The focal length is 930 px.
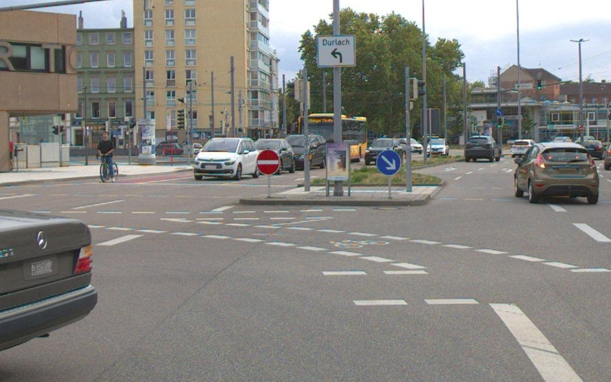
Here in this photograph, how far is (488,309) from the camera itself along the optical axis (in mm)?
8438

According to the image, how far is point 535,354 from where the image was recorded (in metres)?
6.75

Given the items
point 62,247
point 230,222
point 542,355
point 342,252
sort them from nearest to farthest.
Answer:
point 62,247 → point 542,355 → point 342,252 → point 230,222

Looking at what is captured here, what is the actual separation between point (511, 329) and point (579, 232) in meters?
8.21

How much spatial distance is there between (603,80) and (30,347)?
75.6 m

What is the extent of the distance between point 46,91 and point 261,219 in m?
31.4

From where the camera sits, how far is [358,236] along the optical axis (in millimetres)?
14619

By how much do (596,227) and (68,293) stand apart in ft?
40.4

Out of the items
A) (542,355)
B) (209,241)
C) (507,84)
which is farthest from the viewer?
(507,84)

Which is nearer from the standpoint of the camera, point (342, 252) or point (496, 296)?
point (496, 296)

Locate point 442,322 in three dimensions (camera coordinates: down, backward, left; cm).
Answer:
(105, -782, -115)

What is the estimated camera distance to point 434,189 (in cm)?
2800

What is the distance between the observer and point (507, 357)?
6570mm

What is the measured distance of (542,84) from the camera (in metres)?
76.8

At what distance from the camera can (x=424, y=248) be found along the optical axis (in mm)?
13082

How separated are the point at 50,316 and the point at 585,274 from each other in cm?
700

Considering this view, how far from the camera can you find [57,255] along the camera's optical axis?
5349 millimetres

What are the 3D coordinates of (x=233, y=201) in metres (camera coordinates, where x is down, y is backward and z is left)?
(0.25, -23.08, 1.75)

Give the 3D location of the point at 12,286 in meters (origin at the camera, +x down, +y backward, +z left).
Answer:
(0.48, -5.01, 1.53)

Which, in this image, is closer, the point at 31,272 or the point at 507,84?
the point at 31,272

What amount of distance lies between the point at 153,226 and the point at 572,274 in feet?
26.8

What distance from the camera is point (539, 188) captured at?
22.0 meters
